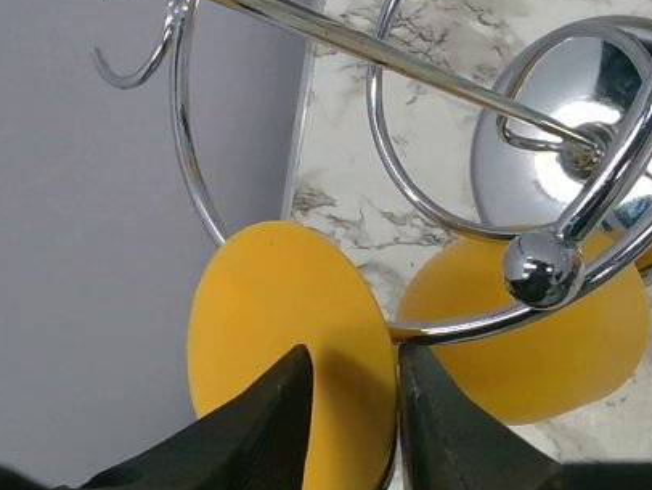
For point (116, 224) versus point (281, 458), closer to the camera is point (281, 458).
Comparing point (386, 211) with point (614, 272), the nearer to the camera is point (614, 272).
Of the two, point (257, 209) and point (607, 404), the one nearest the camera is point (607, 404).
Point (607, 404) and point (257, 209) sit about 299 mm from each other.
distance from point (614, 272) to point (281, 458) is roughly 78 mm
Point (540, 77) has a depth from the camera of 344 mm.
